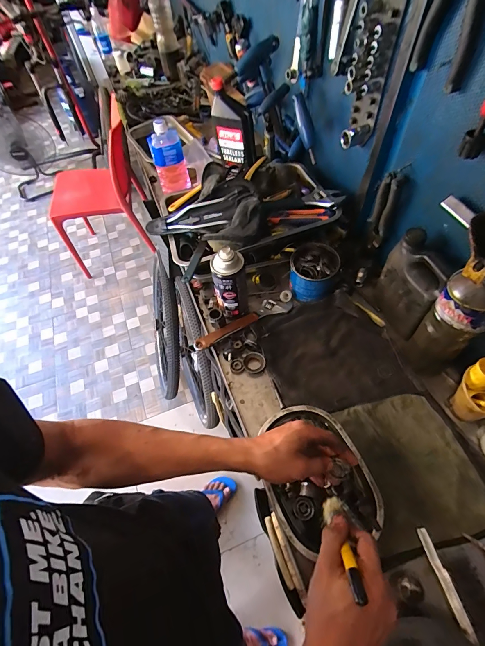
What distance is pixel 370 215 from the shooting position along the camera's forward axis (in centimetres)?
65.6

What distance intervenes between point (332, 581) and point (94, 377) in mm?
1509

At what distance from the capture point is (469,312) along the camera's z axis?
418 millimetres

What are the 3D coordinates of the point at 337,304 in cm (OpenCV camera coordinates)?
(20.5, -4.0, 67.4)

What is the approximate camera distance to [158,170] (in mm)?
838

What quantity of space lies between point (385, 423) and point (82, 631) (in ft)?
1.633

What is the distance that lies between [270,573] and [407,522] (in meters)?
0.883

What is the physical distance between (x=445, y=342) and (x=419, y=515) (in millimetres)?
267

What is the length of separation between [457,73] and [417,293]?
1.008 feet

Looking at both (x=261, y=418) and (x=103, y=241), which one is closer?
(x=261, y=418)

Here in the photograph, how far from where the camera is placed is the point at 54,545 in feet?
0.706

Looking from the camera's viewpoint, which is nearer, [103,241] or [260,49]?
[260,49]

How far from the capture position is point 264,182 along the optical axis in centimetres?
74.2

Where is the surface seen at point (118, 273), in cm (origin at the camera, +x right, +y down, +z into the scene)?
(-77.9, -30.9, 195.7)

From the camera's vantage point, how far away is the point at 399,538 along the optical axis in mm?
461

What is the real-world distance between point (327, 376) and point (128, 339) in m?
1.358

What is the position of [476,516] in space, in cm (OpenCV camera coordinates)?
(34.9, 28.9, 46.7)

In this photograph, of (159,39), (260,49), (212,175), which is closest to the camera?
(260,49)

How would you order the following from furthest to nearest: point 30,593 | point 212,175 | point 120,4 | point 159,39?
1. point 120,4
2. point 159,39
3. point 212,175
4. point 30,593

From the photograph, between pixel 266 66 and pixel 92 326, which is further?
pixel 92 326

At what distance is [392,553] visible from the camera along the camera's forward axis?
1.485 feet

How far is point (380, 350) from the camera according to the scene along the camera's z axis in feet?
2.041

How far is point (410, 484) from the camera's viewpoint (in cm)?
49.4
